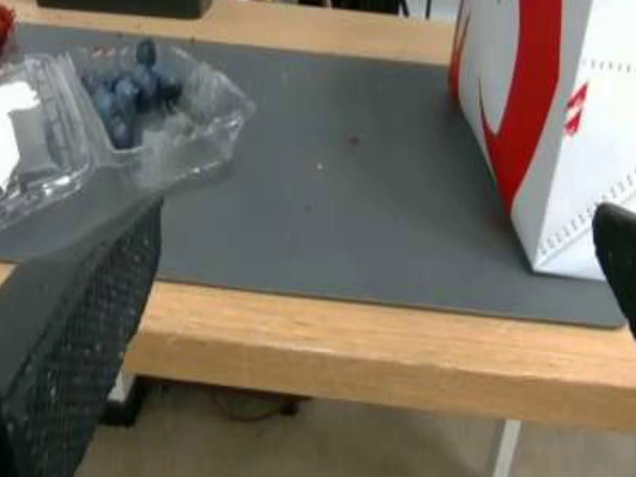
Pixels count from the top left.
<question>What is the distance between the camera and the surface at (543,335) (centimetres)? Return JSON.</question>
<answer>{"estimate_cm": 27}</answer>
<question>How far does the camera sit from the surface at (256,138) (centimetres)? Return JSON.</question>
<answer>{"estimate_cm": 43}</answer>
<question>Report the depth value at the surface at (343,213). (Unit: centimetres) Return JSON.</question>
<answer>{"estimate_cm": 35}</answer>
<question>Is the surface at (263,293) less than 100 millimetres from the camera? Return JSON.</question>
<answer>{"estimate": false}</answer>
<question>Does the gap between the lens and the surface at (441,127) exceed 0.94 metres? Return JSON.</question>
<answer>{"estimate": false}</answer>
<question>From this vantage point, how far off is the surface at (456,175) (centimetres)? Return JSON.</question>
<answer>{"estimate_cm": 40}</answer>
